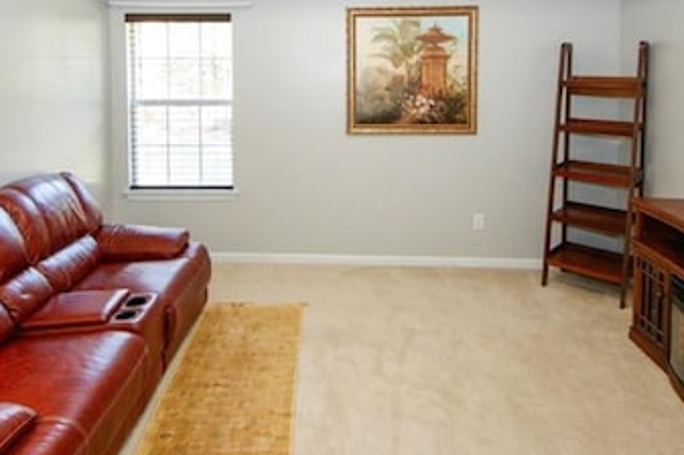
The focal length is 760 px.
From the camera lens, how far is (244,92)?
5.96 m

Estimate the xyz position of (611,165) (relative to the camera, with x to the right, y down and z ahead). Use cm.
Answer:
(192, -44, 551)

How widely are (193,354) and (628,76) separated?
3716 millimetres

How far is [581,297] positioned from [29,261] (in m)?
3.58

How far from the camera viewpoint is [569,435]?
3184 mm

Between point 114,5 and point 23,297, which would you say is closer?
point 23,297

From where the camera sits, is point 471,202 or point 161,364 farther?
point 471,202

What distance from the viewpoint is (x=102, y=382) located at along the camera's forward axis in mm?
2621

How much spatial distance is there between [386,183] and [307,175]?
0.63 meters

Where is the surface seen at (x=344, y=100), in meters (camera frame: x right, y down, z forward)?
(0.01, -0.99, 5.96)

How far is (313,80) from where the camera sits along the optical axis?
594 cm

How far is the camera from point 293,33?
590 centimetres

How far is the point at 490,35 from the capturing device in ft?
19.1

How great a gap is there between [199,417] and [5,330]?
0.90m

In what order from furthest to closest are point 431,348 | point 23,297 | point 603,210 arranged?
point 603,210
point 431,348
point 23,297

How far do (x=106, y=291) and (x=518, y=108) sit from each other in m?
3.59

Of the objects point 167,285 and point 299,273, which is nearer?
point 167,285

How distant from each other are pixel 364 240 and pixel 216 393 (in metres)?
2.80

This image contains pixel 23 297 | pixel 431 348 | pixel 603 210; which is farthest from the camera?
pixel 603 210

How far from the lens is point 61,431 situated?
7.24ft

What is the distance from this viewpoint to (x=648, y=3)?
17.2 feet

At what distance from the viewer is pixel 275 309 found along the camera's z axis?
192 inches

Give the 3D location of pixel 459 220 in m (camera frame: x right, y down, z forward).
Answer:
(0.93, -0.05, 6.06)
